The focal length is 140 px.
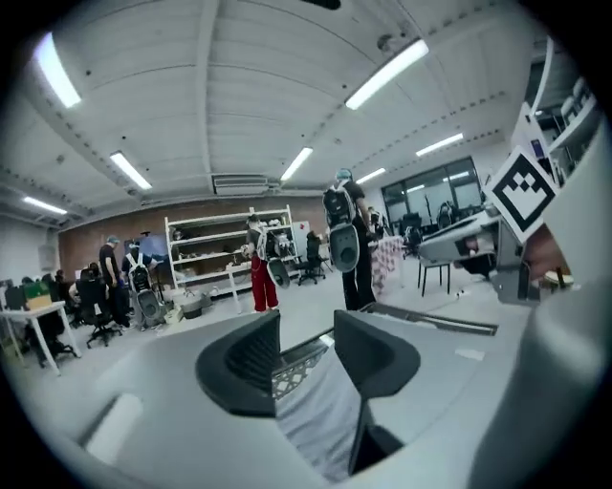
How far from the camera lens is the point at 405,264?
304.6 cm

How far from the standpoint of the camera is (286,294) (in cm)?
281.7

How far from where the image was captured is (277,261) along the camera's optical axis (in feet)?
6.465

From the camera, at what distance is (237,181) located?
10.636 ft

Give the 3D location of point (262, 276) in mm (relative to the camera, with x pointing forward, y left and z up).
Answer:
(2005, 607, -516)

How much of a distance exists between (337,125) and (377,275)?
246.8cm

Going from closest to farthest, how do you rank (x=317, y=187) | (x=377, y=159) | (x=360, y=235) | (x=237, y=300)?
(x=360, y=235) → (x=237, y=300) → (x=377, y=159) → (x=317, y=187)

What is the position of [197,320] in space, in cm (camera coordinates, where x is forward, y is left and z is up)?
(189.0, 178.3, -133.2)

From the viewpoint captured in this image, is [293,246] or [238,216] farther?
[293,246]

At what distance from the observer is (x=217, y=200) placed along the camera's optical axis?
364.3 centimetres

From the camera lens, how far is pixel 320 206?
208.37 inches

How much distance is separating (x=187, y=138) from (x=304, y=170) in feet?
9.641

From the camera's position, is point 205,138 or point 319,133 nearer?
point 205,138

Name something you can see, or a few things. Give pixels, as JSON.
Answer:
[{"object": "grey cloth", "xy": [319, 420]}]

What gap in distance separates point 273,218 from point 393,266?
3.389 m

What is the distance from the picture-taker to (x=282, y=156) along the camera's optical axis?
3.012 meters

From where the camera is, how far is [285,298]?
262.3 cm

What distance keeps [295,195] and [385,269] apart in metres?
3.768
